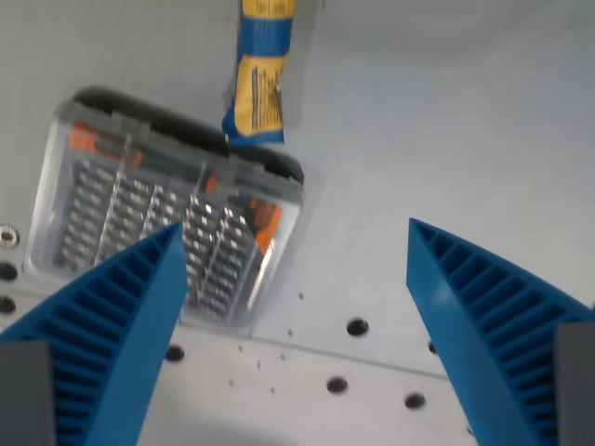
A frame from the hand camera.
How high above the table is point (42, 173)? Approx. 1.7 cm
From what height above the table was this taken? Approx. 38.0 cm
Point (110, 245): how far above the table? Approx. 1.9 cm
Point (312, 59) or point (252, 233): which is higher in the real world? Point (252, 233)
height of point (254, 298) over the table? Approx. 2.1 cm
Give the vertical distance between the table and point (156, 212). Approx. 1.9 cm
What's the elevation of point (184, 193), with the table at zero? Approx. 1.9 cm
